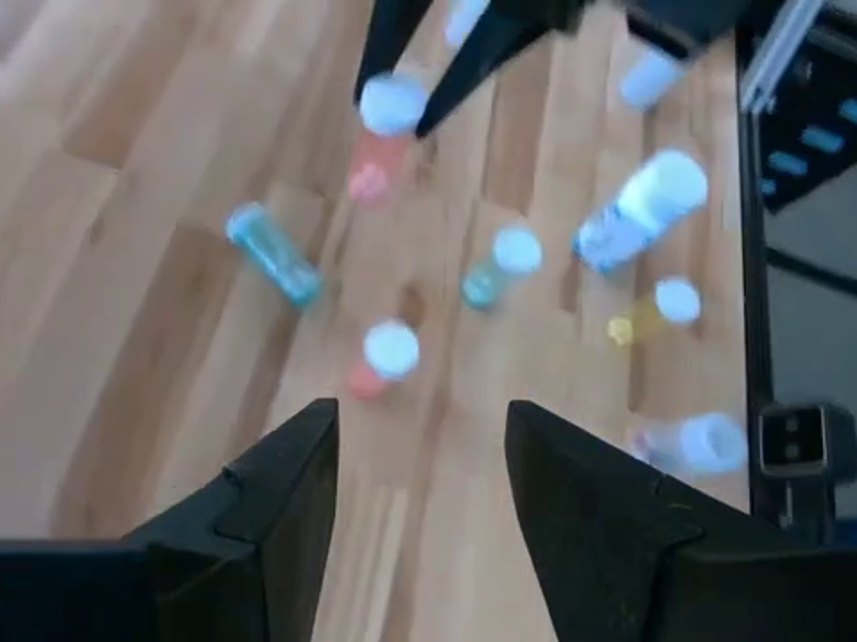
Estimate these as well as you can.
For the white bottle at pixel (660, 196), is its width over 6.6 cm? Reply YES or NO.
NO

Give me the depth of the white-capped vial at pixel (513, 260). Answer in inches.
13.0 in

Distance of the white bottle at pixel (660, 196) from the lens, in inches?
13.9 in

